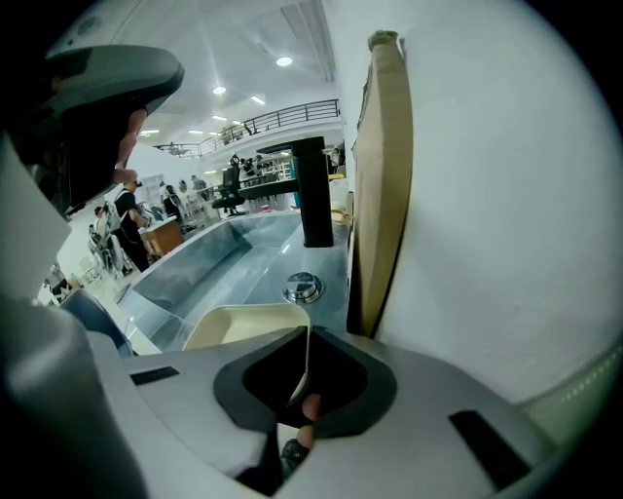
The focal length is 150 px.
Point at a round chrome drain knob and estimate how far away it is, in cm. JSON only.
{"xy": [303, 287], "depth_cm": 17.1}
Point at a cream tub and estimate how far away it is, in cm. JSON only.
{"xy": [241, 327], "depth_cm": 15.6}
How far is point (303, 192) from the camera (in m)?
0.219
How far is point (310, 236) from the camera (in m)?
0.257
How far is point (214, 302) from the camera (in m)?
0.336
